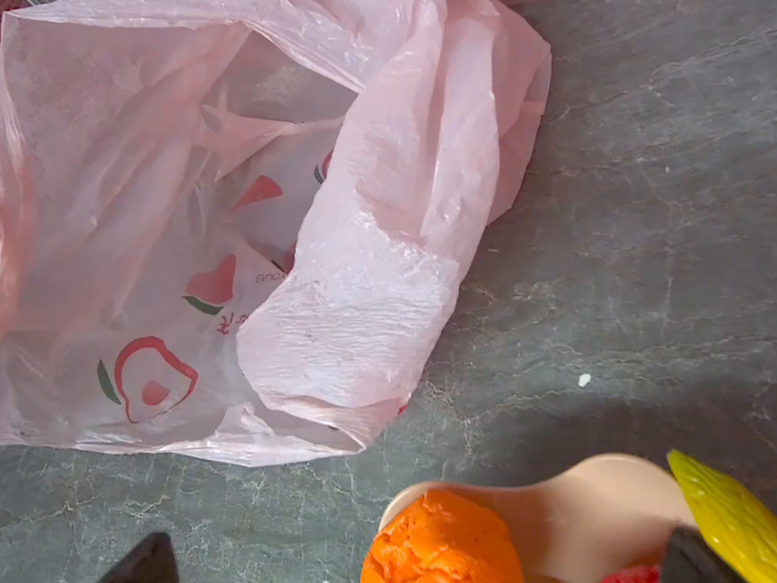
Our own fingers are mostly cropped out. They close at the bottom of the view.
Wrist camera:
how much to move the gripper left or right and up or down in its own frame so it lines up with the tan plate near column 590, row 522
Right 75 mm / down 97 mm

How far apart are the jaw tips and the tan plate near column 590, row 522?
Approximately 150 mm

